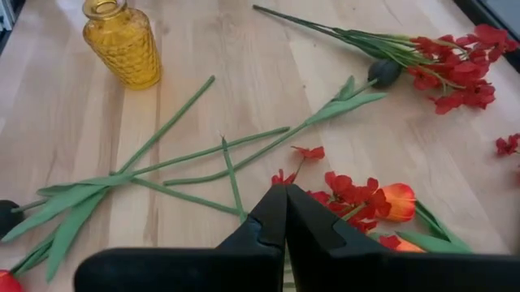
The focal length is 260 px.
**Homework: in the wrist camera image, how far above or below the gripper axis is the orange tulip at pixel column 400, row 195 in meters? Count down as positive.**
0.071

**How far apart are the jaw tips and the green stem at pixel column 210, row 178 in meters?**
0.185

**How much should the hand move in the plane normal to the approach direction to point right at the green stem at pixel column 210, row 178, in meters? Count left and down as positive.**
(0.066, 0.074)

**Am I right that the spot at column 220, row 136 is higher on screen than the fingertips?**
yes

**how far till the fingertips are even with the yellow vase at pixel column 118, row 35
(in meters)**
0.211

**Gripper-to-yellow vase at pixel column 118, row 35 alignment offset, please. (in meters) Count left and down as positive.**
(0.167, -0.070)

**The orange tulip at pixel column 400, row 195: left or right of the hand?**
right

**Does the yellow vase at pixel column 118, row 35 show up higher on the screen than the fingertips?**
yes

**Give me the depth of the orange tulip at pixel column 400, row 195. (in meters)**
0.241

